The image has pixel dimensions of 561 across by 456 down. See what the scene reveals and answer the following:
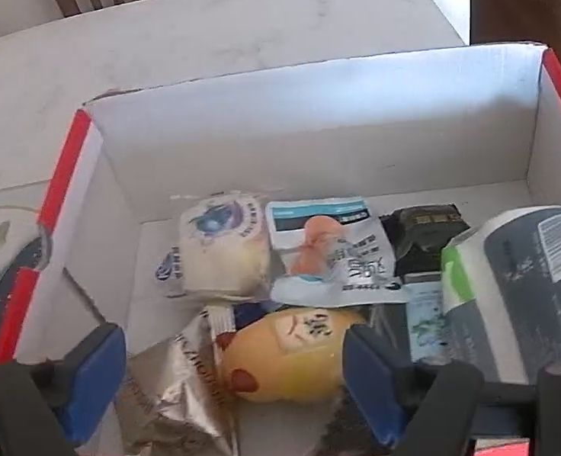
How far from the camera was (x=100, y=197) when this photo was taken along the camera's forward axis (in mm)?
324

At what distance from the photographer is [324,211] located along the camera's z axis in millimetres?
351

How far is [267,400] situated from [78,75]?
42.4 centimetres

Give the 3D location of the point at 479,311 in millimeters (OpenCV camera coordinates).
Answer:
(91, 38, 246)

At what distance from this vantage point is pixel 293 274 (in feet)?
1.02

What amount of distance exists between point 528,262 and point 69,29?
1.927 feet

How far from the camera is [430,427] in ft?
0.24

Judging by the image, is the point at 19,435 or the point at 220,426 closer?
the point at 19,435

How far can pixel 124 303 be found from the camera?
13.33 inches

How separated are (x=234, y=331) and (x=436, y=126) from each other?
167 mm

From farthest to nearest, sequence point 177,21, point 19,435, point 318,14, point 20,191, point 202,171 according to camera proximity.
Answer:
1. point 177,21
2. point 318,14
3. point 20,191
4. point 202,171
5. point 19,435

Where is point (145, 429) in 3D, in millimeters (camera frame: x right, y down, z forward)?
(-62, 95, 250)

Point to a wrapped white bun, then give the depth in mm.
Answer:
(222,246), 300 mm

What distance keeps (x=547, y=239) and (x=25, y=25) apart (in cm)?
140.5

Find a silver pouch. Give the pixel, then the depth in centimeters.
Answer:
(173, 391), 25.2 centimeters

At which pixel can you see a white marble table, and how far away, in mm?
(173, 25), 572 mm

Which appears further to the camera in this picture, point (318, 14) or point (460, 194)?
point (318, 14)

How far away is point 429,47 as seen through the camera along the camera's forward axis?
474 millimetres

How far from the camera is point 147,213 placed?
383 millimetres

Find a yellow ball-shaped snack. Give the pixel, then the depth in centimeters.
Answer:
(295, 353), 24.7 centimeters

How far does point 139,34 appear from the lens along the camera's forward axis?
1.881 feet
